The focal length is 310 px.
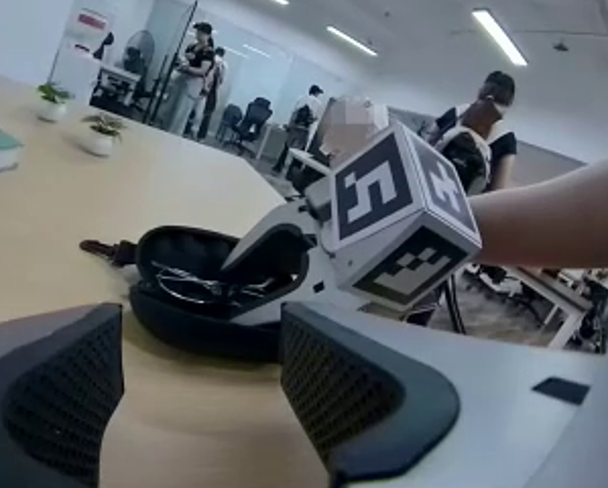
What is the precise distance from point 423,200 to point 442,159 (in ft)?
0.226

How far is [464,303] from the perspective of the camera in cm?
368.4

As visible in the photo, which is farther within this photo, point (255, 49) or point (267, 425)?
point (255, 49)

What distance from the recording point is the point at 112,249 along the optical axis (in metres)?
0.262

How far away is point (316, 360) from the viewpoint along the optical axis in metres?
0.093

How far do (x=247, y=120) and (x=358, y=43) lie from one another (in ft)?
8.074

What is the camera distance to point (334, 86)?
5.059 meters

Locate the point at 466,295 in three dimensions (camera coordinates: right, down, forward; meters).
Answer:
(2.026, 0.701, 4.009)

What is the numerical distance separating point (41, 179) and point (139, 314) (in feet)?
0.844

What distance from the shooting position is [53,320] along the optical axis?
69mm

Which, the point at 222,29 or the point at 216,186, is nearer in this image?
the point at 216,186

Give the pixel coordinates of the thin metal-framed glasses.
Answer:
[208, 285]

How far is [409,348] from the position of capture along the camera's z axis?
0.079 m

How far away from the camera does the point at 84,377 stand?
0.071 meters

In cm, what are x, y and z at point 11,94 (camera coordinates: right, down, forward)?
(-67.9, -31.9, 44.4)

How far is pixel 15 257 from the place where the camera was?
0.186 metres

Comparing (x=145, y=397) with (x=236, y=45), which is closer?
(x=145, y=397)

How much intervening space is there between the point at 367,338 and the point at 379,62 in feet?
20.265

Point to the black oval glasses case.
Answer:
[186, 328]
